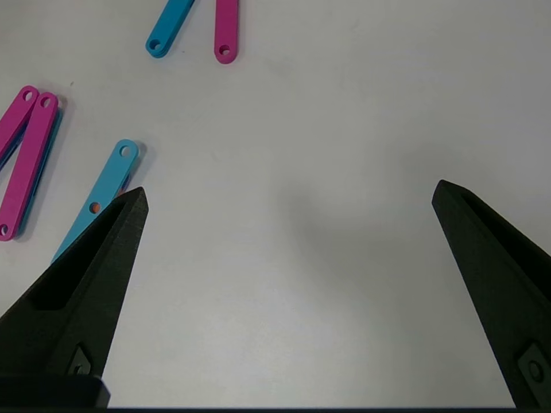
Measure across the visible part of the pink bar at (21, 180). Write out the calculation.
Real span ≈ 12.8 cm
Edge pixels: (2, 240), (50, 93)
Span in pixels = √((50 - 2)² + (240 - 93)²) = 155 px
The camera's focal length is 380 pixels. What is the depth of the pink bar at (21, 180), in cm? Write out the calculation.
Distance = focal length · real span / span in pixels = 380 · 12.8 / 155 = 31.4 cm
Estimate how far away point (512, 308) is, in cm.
8.5
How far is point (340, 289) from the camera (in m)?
0.256
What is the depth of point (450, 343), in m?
0.238
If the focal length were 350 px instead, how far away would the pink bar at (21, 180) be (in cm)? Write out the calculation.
Distance = focal length · real span / span in pixels = 350 · 12.8 / 155 = 28.9 cm
